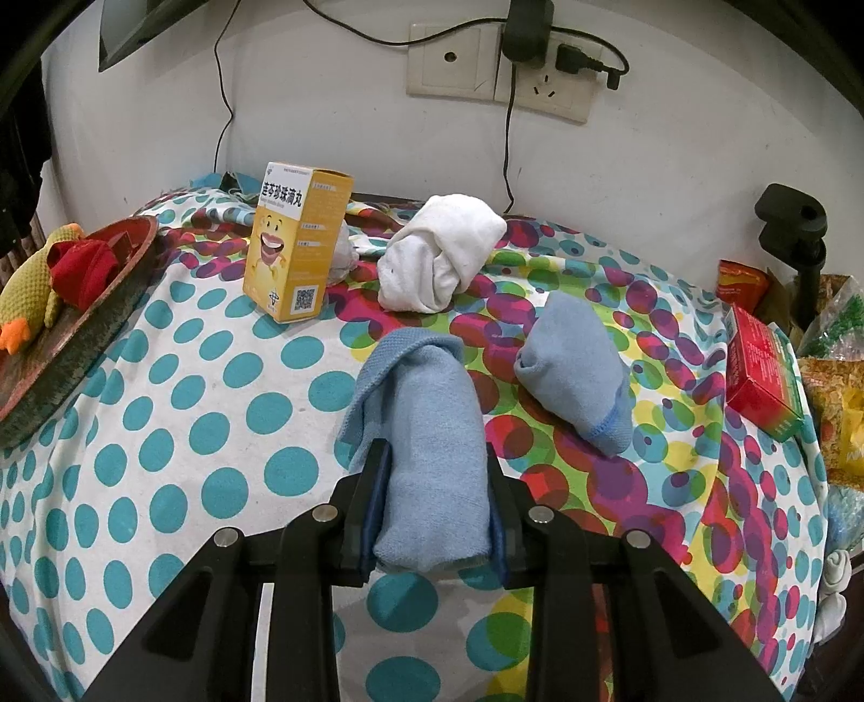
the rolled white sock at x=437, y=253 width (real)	0.052 m
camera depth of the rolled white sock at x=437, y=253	0.178 m
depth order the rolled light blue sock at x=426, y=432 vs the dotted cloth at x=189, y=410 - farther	The dotted cloth
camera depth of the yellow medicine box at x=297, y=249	0.155 m
